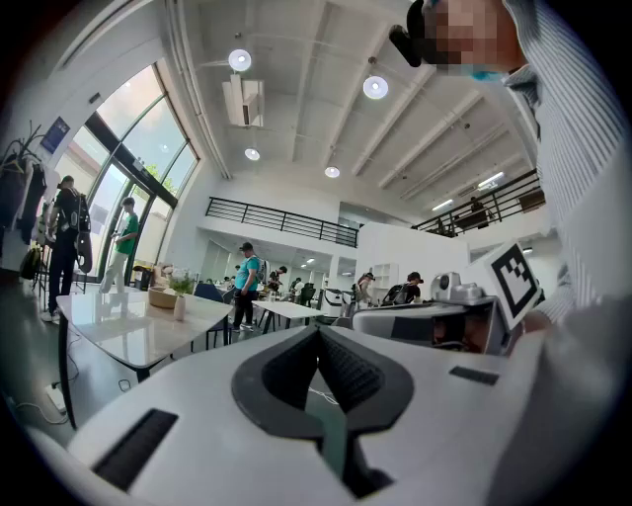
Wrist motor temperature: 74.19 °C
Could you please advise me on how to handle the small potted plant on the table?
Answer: Please hold it gently by its container, keep it upright and avoid squeezing the leaves.
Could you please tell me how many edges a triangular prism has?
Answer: Nine edges.
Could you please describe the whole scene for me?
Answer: This is a bright, high-ceilinged indoor space with white walls, hanging lamps and an upper level with dark railings. Several people are standing or working around the room, some of them near tables. A dark gripper is in the foreground, and tall windows let in daylight on the left.
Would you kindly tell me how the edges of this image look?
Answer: The corners are dark and the view is curved, as is typical of a fisheye lens.
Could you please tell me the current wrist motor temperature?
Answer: The wrist motor temperature is 74.19 °C.
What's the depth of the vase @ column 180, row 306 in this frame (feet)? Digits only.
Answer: 1.9
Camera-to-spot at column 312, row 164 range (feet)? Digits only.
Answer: 19.8
